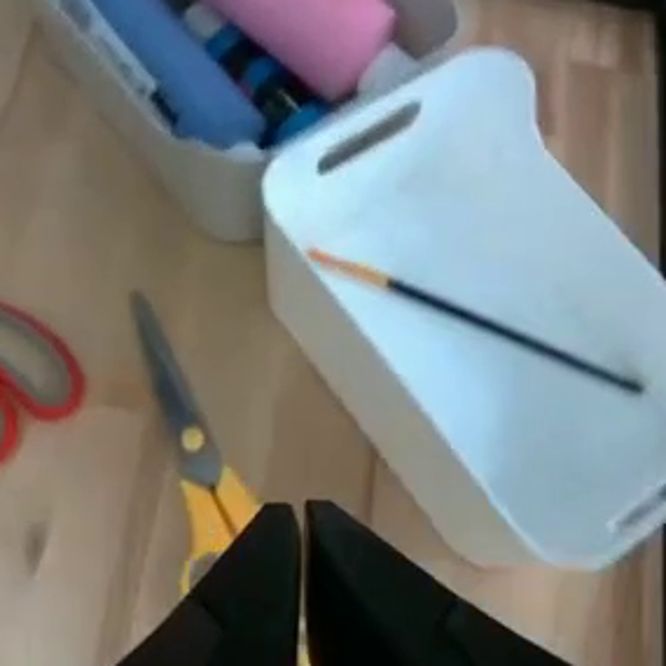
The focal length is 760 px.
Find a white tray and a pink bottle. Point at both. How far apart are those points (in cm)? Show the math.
White tray: at (456, 209), depth: about 38.3 cm
Pink bottle: at (325, 36), depth: about 34.4 cm
Offset across the image: about 9.8 cm
Depth offset = 38.3 - 34.4 = 3.9 cm
Total distance = sqrt(offset across the image^2 + depth offset^2) = sqrt(9.8^2 + 3.9^2) = 10.5 cm
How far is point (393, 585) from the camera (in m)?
0.078
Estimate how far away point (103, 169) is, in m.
0.389
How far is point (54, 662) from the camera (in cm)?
31.4
